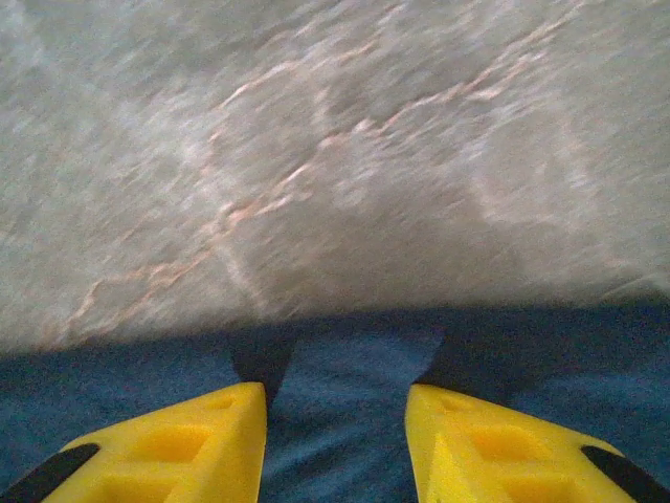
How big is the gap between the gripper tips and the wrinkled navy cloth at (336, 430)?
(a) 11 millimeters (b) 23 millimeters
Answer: (a) 11 millimeters
